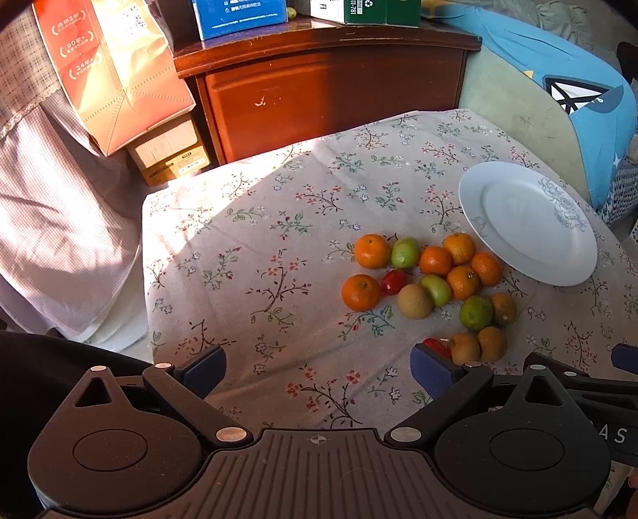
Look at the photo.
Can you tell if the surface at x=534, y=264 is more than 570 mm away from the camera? No
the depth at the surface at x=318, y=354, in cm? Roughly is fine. About 23 cm
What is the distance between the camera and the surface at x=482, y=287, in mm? About 252 mm
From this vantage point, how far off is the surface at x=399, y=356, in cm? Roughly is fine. About 22 cm
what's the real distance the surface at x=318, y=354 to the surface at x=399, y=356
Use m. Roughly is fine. About 0.06 m
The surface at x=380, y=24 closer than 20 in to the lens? Yes
